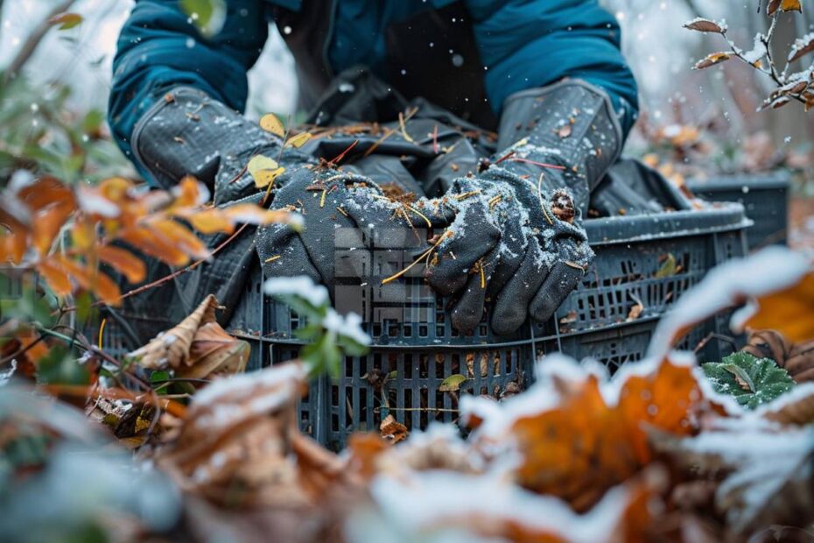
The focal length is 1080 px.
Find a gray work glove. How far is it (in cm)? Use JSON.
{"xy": [528, 208], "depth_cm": 92.2}
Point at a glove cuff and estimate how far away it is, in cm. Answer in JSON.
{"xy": [192, 137], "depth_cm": 105.8}
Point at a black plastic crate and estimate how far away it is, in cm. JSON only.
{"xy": [491, 356], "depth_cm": 92.0}
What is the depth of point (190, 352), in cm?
74.3
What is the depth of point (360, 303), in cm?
88.9
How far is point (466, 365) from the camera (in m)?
0.910
